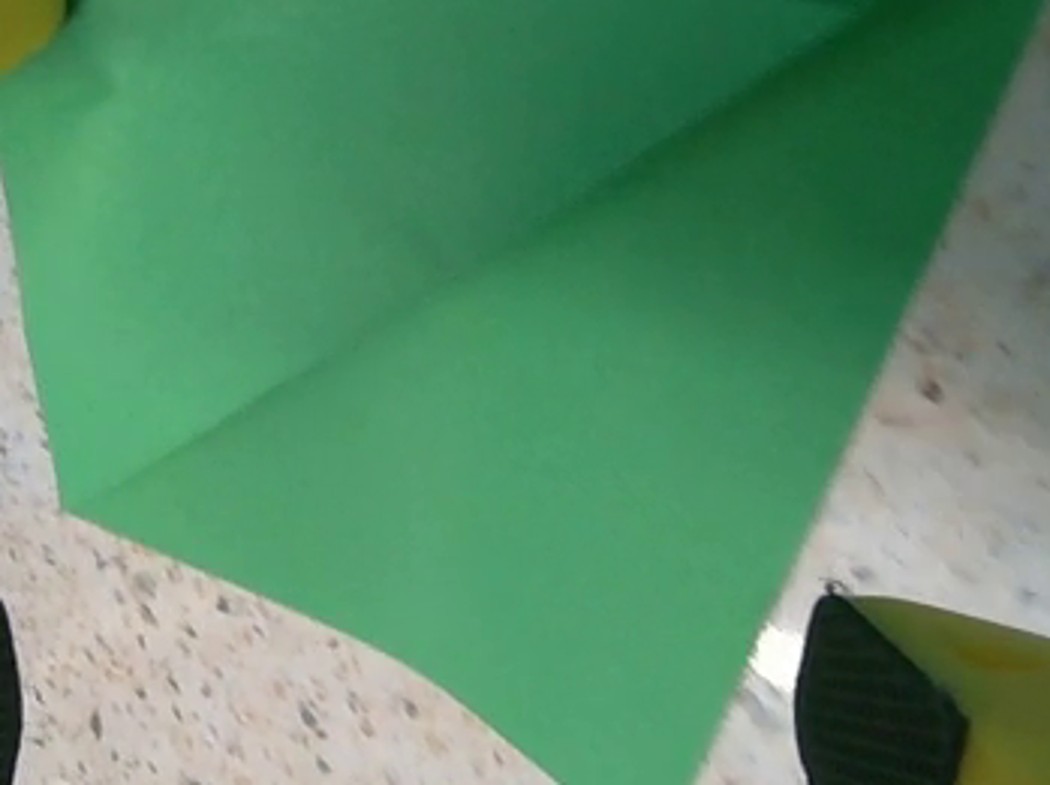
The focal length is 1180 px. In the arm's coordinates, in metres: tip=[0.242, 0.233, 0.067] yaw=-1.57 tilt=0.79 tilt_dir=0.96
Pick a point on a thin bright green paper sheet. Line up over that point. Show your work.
Thin bright green paper sheet: pixel (482, 200)
Spot straight below the gripper: (722, 496)
Offset right in the picture: about -0.011 m
Offset up in the picture: about 0.035 m
Picture right, in the arm's axes = (cos(yaw), sin(yaw)) = (cos(-1.57), sin(-1.57)) = (0.001, -1.000)
Picture up, in the arm's axes = (-sin(yaw), cos(yaw)) = (1.000, 0.001)
Move = offset right * picture right + offset up * picture up = -0.011 * (0.001, -1.000) + 0.035 * (1.000, 0.001) = (0.035, 0.011) m
Goal = tip + move = (0.242, 0.233) + (0.035, 0.011) = (0.277, 0.244) m
Distance to move = sqrt(0.035^2 + 0.011^2) = 0.037 m
Lined up before the move (within 0.02 m)? 0.037 >= 0.02, so no
